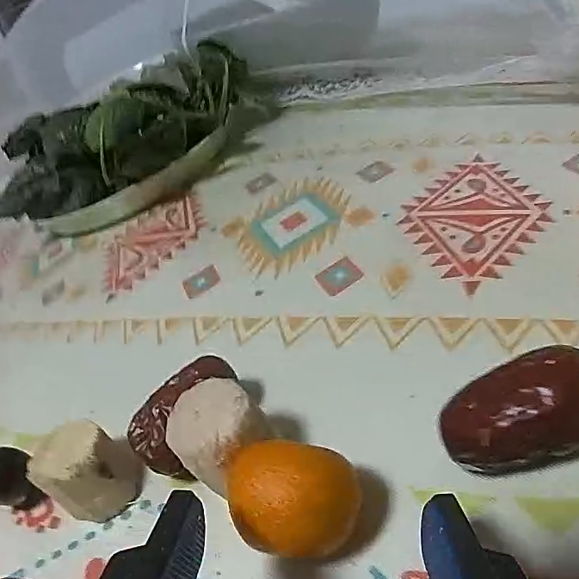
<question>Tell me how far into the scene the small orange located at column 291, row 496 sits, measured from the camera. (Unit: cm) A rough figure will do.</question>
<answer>13 centimeters</answer>
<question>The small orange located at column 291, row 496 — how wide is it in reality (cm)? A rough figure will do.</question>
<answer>3 centimeters</answer>
